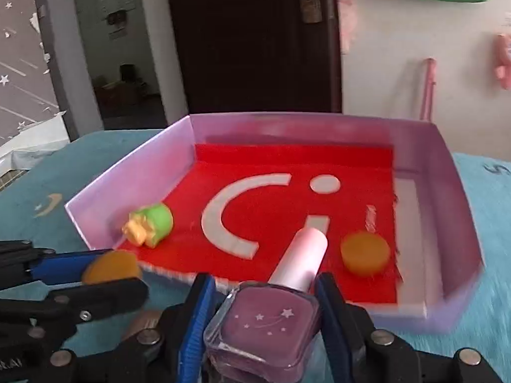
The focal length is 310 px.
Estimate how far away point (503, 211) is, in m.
0.254
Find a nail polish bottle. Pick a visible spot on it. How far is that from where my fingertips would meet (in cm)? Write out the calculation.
Where the fingertips would meet: at (265, 286), depth: about 12.9 cm
Nail polish bottle: at (258, 336), depth: about 9.4 cm
Ahead = object depth - fingertip depth = 9.4 - 12.9 = -3.5 cm
Right of the fingertips: about -0.3 cm
Down from the fingertips: about 0.8 cm
Straight-line distance = sqrt(ahead^2 + right^2 + down^2) = sqrt((-3.5)^2 + (-0.3)^2 + 0.8^2) = 3.6 cm
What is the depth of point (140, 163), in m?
0.319
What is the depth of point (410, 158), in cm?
32.2
